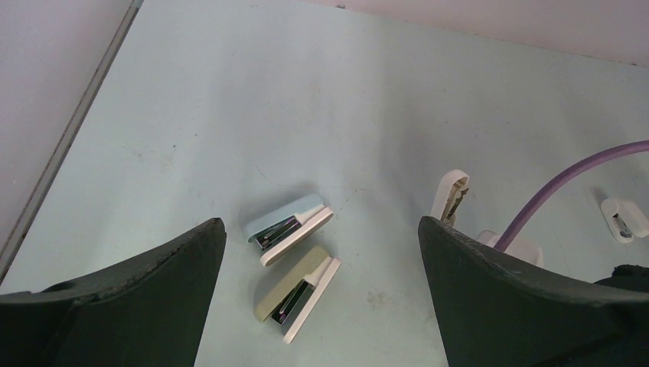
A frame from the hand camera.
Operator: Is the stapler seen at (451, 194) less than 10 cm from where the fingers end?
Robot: nope
